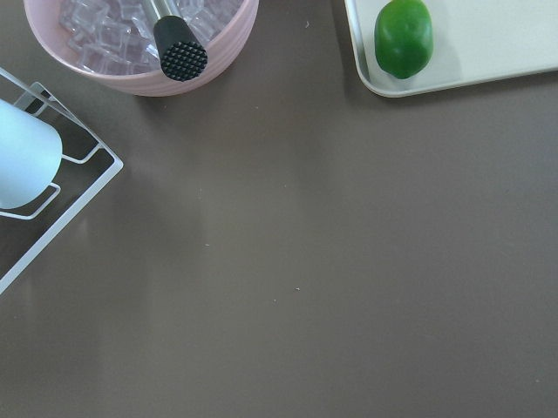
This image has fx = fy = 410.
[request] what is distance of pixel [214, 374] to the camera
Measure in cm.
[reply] Roughly 34.3 cm from the viewpoint.
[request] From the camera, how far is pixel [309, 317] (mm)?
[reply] That's 343 mm.
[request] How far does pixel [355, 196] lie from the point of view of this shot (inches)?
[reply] That's 14.1 in.
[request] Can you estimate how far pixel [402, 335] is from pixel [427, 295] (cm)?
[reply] Looks like 3.9 cm.
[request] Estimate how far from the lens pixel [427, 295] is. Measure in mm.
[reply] It's 334 mm away.
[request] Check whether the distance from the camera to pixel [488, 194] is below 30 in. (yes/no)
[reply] Yes
